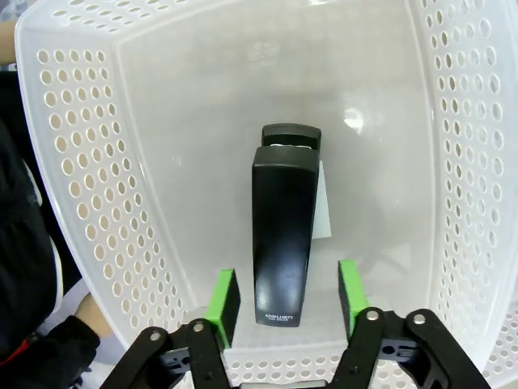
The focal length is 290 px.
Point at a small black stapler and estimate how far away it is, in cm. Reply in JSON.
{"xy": [283, 235], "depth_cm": 13.8}
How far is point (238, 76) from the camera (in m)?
0.157
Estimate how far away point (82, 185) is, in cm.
13.3
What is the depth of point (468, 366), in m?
0.062
